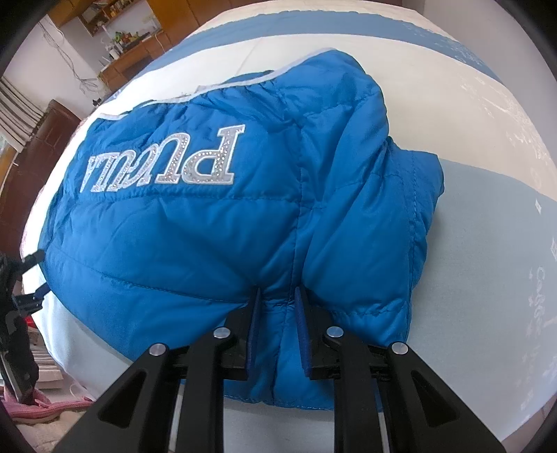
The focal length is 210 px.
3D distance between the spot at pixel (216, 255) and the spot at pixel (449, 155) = 8.9in.
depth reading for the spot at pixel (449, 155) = 5.9in.
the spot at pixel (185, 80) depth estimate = 11.2in.
